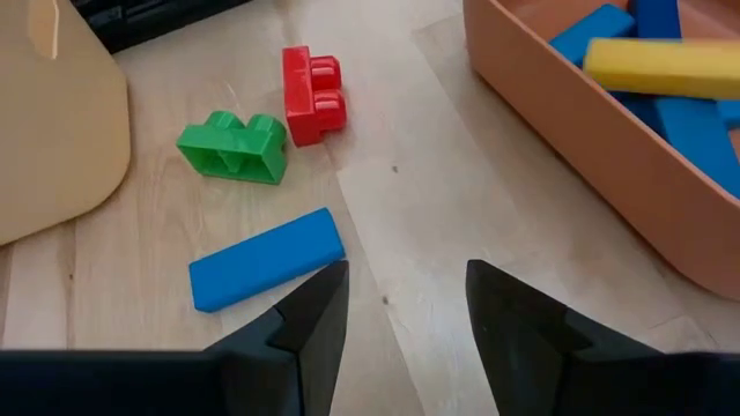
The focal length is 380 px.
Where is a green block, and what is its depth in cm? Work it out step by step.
Pixel: (232, 150)
Edge pixels: (178, 138), (282, 151)
Span in pixels = sqrt((282 - 178)^2 + (151 - 138)^2) = 105 px
Real span ≈ 6.6 cm
Depth = focal length * real span / span in pixels = 380 * 6.6 / 105 = 23.9 cm
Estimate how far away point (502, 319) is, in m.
0.08
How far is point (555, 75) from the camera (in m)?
0.18
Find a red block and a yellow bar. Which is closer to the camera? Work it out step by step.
Red block: pixel (312, 74), depth ≈ 25.2 cm
Yellow bar: pixel (689, 68), depth ≈ 19.0 cm
Depths: 19.0 < 25.2
Answer: yellow bar
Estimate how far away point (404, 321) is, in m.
0.20
